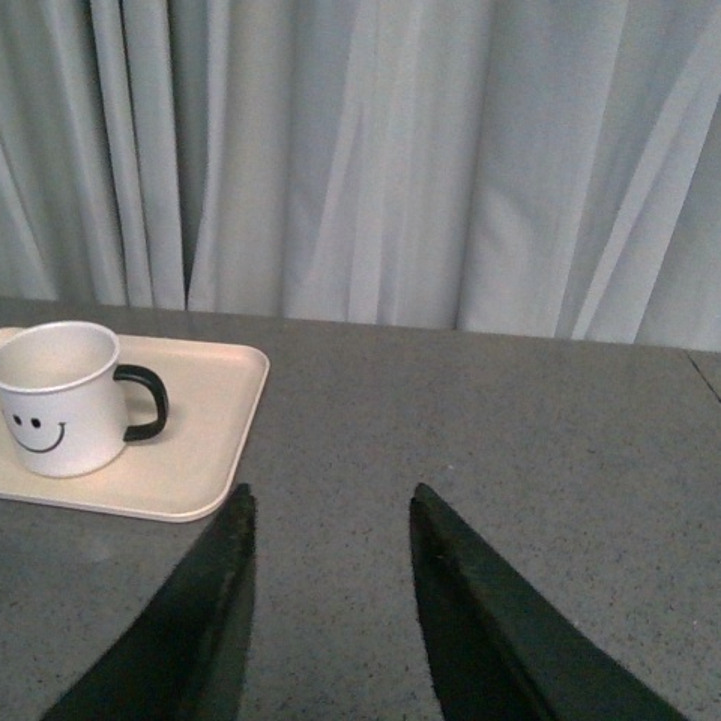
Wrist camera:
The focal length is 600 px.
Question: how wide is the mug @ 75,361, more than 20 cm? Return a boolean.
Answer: false

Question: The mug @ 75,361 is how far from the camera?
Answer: 46.1 cm

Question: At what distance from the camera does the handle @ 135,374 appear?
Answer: 42.0 cm

